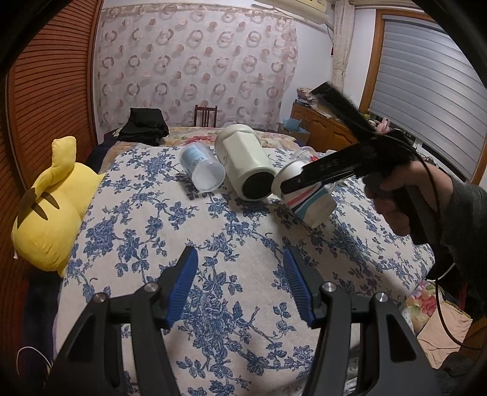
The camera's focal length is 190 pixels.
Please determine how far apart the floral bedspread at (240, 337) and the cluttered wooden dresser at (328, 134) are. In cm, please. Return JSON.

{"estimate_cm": 191.4}

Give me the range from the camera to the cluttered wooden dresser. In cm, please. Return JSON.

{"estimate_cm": 164.1}

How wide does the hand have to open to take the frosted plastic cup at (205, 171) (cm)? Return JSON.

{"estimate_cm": 5.1}

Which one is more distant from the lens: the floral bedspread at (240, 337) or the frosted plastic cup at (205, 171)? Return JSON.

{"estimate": "frosted plastic cup"}

